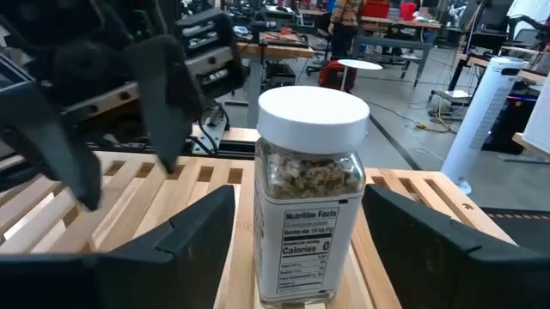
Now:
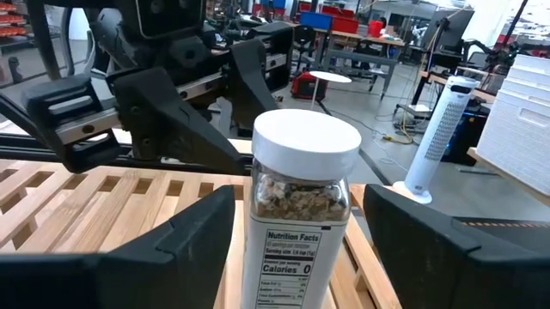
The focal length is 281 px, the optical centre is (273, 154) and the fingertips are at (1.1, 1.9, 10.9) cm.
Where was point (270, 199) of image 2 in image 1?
[285, 179]
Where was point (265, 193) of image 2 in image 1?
[279, 174]
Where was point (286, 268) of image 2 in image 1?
[305, 247]
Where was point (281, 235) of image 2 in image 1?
[299, 215]
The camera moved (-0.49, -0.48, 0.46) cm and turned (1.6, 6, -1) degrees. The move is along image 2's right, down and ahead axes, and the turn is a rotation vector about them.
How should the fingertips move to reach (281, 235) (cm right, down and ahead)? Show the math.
Match in image 1: (299, 215)
Lens distortion: small
Without the rotation = (299, 215) rotated by (-1.6, -6, 1) degrees = (268, 223)
Disparity in x = 268 - 281 = -13 px
Pixels from centre = 268 - 273 = -5 px
Depth = (focal length * move right - pixels from centre * move ahead) / disparity = (281 * (-0.49) - (-5) * 0.46) / (-13) = (-137.69 - (-2.3)) / (-13) = -135.39 / (-13) = 10.4 cm
Right of the camera = (x - centre x) * depth / focal length = (281 - 273) * 10.4 / 281 = 0.3 cm
Down from the camera = (y - centre y) * depth / focal length = (235 - 154) * 10.4 / 281 = 3.0 cm
From the fingertips = (right, down, depth) - fingertips = (0.3, 3.0, 10.4) - (1.1, 1.9, 10.9) = (-0.8, 1.1, -0.5) cm
Between the fingers? yes
